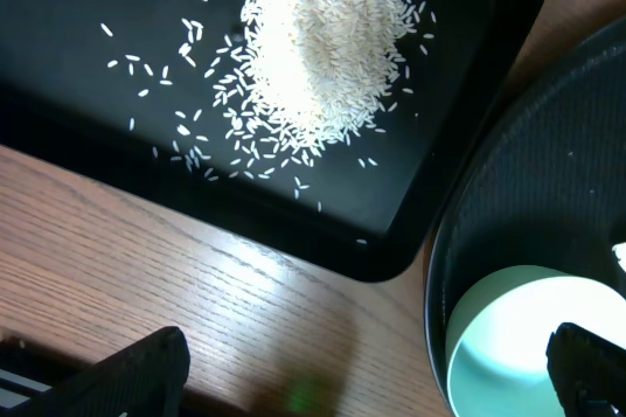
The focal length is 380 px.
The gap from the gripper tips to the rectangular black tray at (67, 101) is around 225 mm.
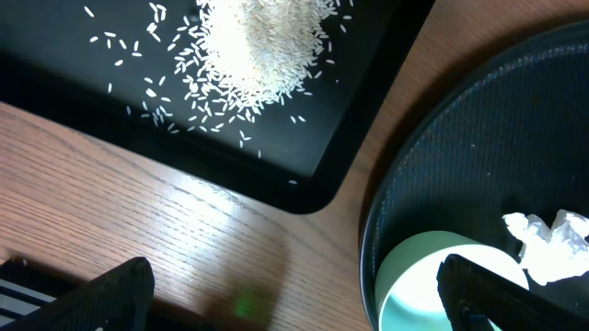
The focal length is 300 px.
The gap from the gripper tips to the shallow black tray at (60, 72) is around 220 mm.
